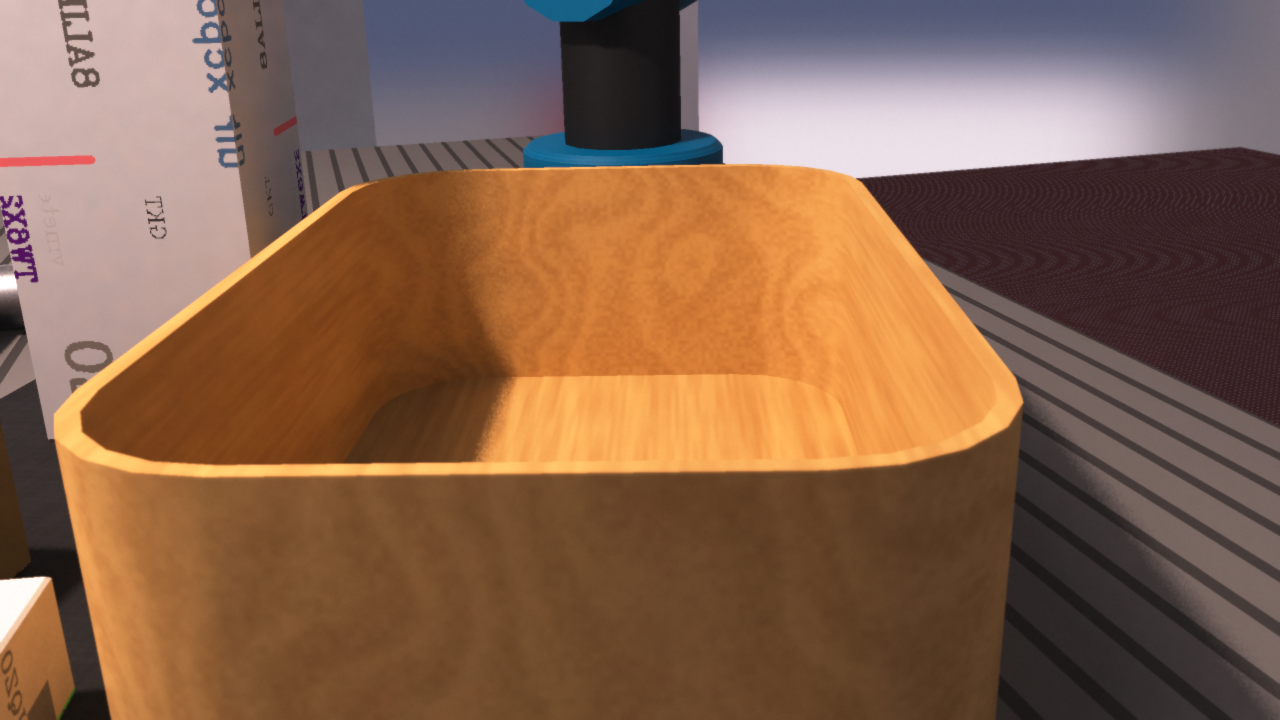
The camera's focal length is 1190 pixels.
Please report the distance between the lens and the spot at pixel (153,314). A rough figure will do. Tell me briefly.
About 0.36 m from the camera.
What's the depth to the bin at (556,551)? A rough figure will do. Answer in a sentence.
It's 0.17 m away.
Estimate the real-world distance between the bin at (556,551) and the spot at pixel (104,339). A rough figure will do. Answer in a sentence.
I get 0.25 m.
